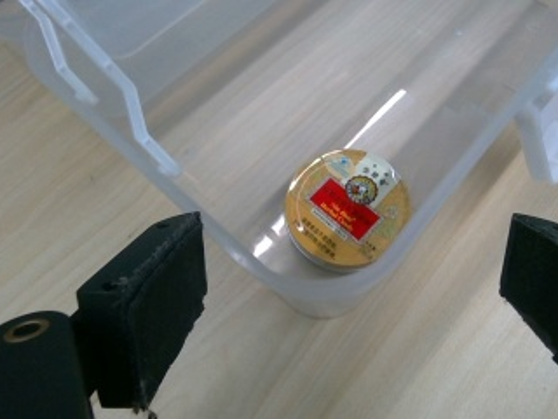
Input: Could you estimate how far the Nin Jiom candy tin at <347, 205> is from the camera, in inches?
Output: Roughly 8.3in
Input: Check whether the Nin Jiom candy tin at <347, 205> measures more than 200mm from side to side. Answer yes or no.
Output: No
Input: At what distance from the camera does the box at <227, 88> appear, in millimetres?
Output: Roughly 277mm
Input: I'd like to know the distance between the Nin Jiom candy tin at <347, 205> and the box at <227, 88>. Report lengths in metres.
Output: Roughly 0.137m
